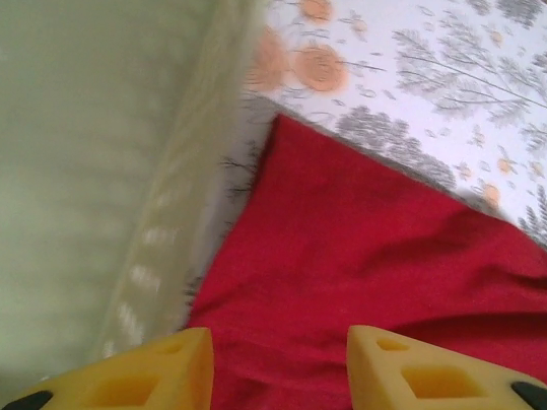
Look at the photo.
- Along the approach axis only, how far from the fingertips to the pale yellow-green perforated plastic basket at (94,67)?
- Around 121 mm to go.
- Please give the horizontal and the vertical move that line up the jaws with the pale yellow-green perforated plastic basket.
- The offset is 85 mm to the left and 47 mm up.
